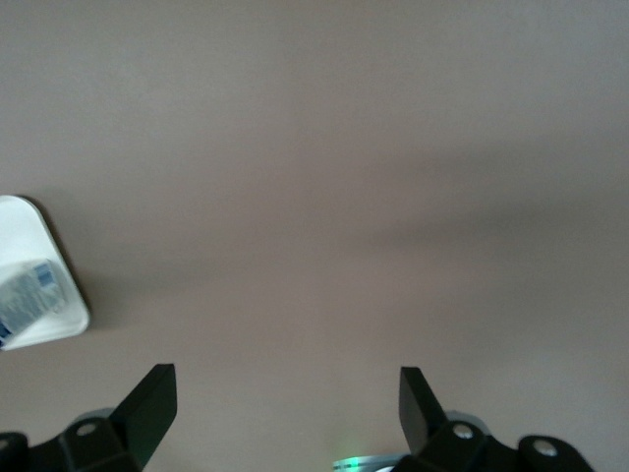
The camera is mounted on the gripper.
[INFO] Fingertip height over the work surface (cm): 36.5
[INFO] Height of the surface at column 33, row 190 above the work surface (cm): 0.0
